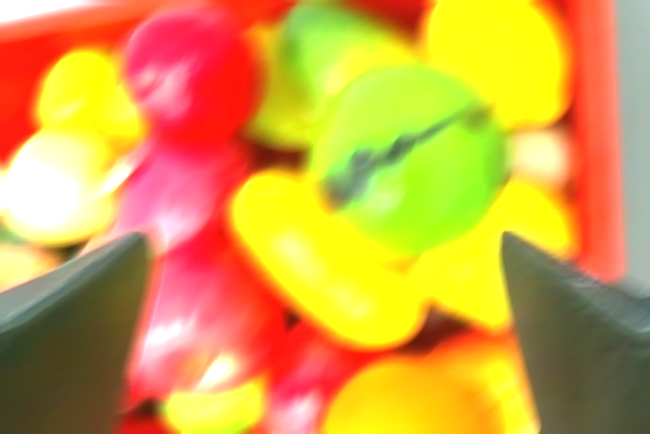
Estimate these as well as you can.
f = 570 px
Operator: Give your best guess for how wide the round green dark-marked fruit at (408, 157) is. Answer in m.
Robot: Close to 0.073 m.
